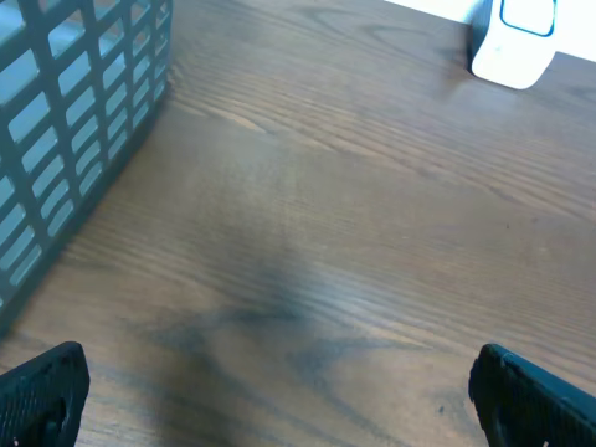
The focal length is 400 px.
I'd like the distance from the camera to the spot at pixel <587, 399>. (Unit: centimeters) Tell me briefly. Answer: About 7 centimetres from the camera.
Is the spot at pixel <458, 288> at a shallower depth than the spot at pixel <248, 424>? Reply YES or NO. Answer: NO
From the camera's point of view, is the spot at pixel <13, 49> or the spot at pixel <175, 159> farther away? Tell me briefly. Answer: The spot at pixel <175, 159> is more distant.
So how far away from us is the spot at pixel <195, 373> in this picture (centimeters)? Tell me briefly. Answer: 27 centimetres from the camera.
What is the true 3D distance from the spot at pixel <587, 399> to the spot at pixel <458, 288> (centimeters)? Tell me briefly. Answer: Roughly 30 centimetres in a straight line.
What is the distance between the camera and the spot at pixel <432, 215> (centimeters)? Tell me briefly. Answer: The camera is 39 centimetres from the spot at pixel <432, 215>.
